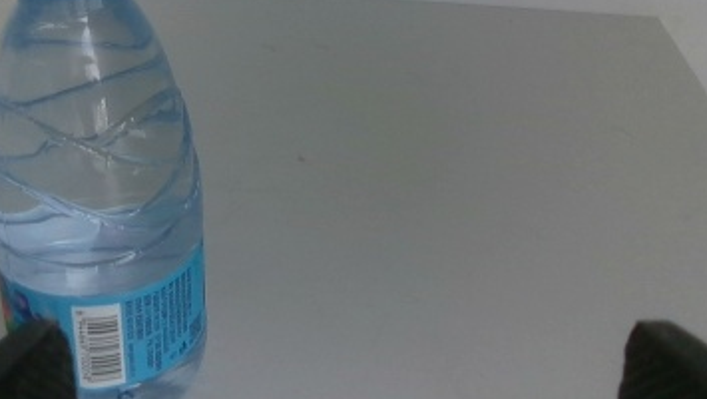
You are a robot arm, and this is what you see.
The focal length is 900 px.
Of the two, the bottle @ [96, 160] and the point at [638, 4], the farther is the point at [638, 4].
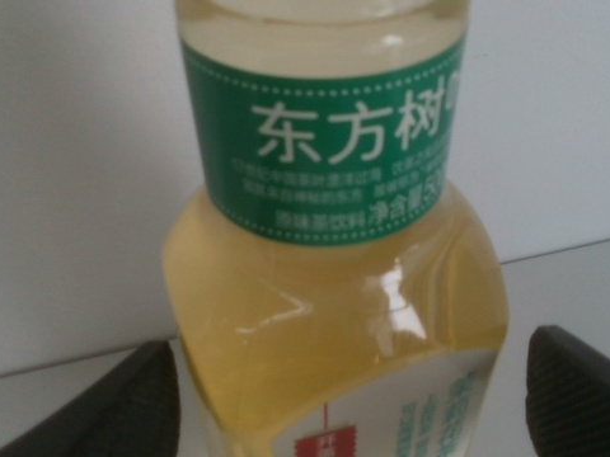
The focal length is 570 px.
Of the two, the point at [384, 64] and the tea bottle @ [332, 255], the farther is the tea bottle @ [332, 255].
